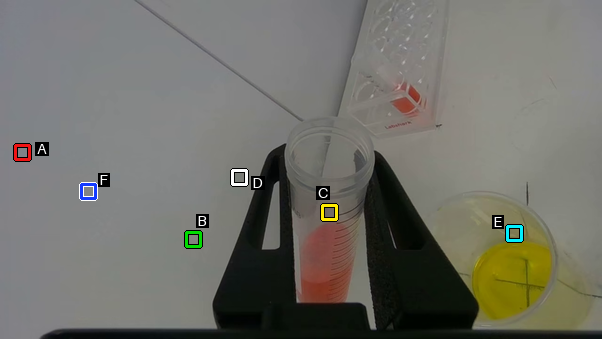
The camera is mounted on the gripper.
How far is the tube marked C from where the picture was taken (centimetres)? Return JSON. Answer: {"value_cm": 11.2}
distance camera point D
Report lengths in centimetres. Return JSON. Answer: {"value_cm": 39.8}
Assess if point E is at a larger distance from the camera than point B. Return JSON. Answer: {"value": false}
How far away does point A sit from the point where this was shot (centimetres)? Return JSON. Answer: {"value_cm": 26.3}
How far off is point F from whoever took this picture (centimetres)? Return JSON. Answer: {"value_cm": 29.0}
